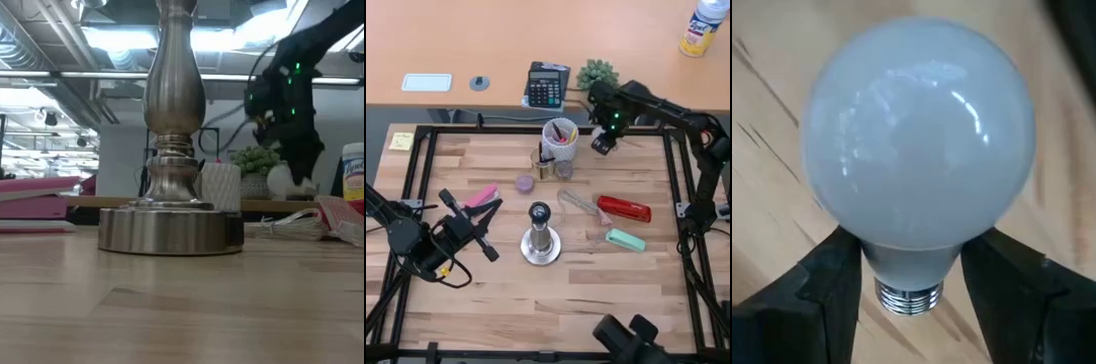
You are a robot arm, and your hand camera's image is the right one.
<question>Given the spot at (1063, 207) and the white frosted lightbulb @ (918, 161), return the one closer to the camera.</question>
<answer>the white frosted lightbulb @ (918, 161)</answer>
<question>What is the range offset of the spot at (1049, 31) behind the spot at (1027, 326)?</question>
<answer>10.6 cm</answer>
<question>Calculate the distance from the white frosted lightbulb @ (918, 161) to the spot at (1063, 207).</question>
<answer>17.5 cm</answer>
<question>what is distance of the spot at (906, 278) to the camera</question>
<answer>9.8 cm</answer>
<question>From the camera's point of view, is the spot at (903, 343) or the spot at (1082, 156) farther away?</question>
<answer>the spot at (903, 343)</answer>
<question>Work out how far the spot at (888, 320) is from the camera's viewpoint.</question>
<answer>23.6 cm</answer>
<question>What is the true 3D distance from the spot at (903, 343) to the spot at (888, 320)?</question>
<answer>2.5 cm</answer>
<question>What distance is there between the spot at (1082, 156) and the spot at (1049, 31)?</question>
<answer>7.5 cm</answer>
